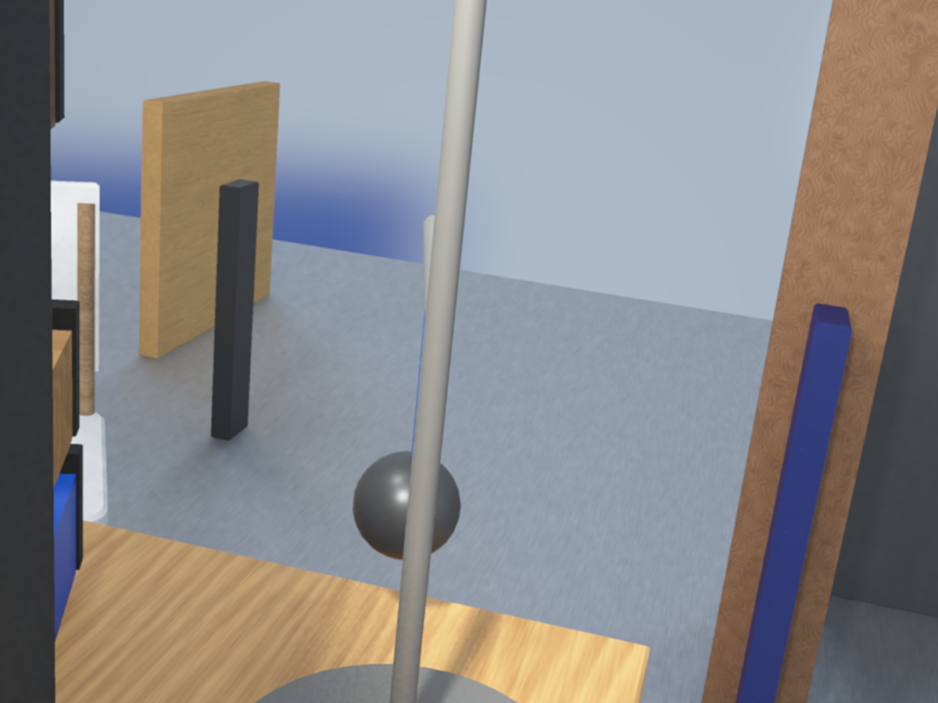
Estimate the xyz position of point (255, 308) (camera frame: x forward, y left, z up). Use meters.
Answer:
(4.255, 0.764, 0.155)

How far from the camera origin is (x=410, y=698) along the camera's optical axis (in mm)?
491

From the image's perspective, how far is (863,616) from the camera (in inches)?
100.55

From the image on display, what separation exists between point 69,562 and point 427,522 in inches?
9.45

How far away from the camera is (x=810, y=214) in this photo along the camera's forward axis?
1.524m

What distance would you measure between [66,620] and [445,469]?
0.210m

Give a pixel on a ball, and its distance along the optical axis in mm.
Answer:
(391, 504), 565 mm

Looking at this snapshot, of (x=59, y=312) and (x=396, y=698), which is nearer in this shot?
(x=396, y=698)

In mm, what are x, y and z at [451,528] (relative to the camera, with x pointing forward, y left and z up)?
(580, 9, -86)

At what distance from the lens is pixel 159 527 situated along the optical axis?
261.7cm

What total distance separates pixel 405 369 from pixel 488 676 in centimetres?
319.3

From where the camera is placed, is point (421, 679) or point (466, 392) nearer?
point (421, 679)

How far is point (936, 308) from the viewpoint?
2.402m

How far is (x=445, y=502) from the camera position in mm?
573

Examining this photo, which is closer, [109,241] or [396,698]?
[396,698]

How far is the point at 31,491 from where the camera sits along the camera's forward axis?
1.280 feet

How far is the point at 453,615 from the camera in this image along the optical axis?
65.0 centimetres

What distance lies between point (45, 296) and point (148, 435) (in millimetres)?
2785
